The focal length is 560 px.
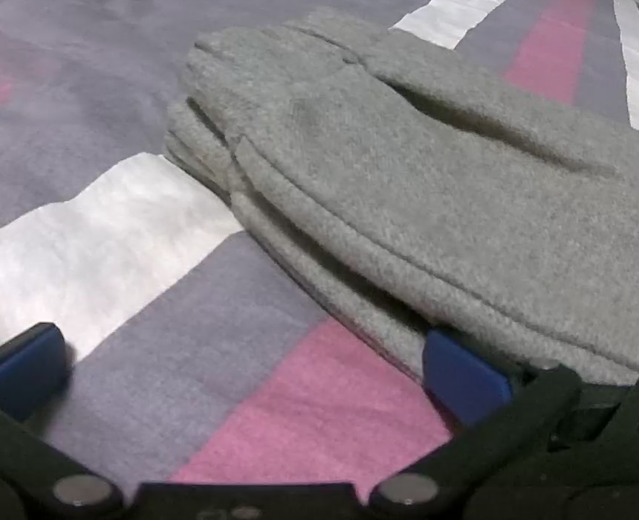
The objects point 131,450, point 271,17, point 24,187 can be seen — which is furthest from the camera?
point 271,17

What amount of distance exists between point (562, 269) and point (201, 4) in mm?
322

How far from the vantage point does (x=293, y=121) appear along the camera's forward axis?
182 mm

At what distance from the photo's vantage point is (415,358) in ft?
0.493

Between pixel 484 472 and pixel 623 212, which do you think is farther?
pixel 623 212

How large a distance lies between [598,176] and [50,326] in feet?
0.738

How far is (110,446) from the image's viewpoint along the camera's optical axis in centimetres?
11.9

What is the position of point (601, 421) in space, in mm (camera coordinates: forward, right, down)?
(90, 53, 31)

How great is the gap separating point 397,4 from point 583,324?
1.280 feet

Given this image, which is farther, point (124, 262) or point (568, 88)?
point (568, 88)

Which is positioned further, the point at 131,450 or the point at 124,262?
the point at 124,262

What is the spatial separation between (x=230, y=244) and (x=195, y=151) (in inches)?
1.70

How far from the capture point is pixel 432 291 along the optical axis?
0.142 meters

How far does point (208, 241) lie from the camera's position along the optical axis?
0.599 ft

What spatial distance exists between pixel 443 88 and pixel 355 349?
0.132 meters

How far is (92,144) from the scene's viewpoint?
0.693ft

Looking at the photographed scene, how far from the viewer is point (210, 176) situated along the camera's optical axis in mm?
201

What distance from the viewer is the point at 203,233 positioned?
0.185 m

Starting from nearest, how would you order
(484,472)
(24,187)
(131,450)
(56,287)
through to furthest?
(484,472)
(131,450)
(56,287)
(24,187)

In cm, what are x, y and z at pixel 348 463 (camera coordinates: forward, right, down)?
(12.9, 0.8, 4.9)

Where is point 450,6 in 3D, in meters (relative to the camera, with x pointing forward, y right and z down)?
(0.493, 0.135, -0.244)

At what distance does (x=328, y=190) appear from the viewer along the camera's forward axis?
0.534ft

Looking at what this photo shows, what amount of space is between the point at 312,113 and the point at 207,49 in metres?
0.053
